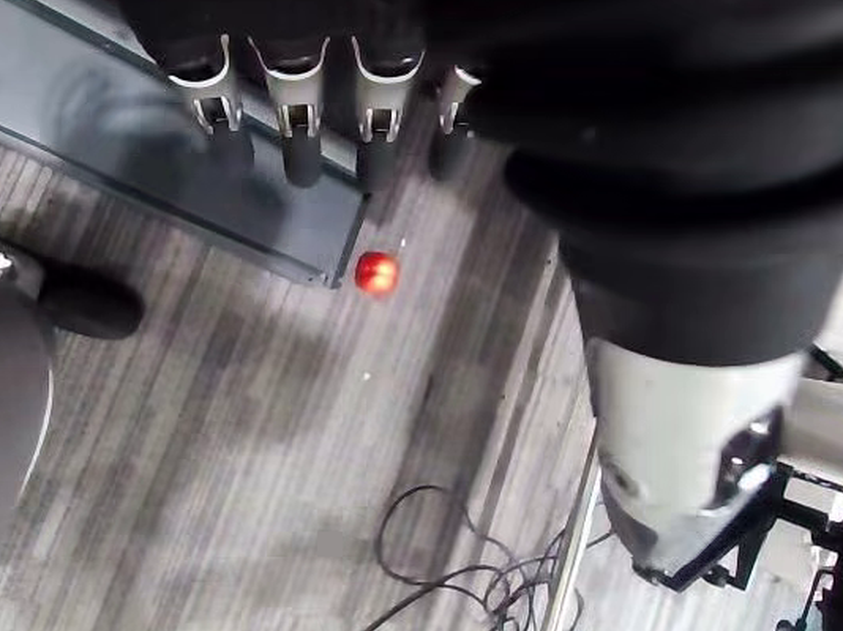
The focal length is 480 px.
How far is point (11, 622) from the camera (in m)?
0.539
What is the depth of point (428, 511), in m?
0.781
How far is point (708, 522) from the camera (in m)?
0.142
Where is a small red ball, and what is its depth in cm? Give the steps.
Location: (376, 273)
Endpoints: (354, 273), (400, 273)
Size in pixels = 400 - 354 = 46 px
Real size: about 6.4 cm
Distance = focal length * real size / size in pixels = 480 * 6.4 / 46 = 66.8 cm
